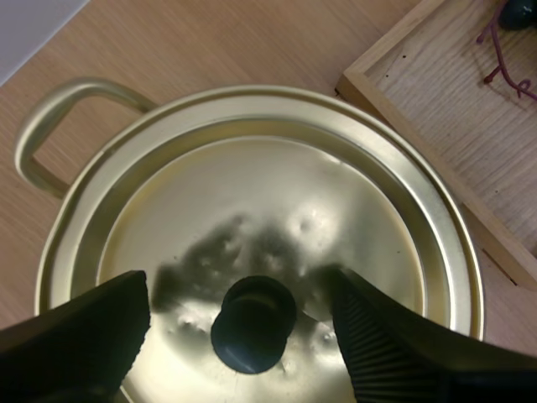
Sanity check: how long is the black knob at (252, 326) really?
The maximum extent of the black knob at (252, 326) is roughly 1.3 inches.
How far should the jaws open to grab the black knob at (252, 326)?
The span of the black knob at (252, 326) from edge to edge is 0.9 inches.
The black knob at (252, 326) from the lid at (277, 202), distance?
The lid at (277, 202) lies at a distance from the black knob at (252, 326) of about 1.9 inches.
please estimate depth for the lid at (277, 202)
The scene depth at the lid at (277, 202) is 5.1 inches.
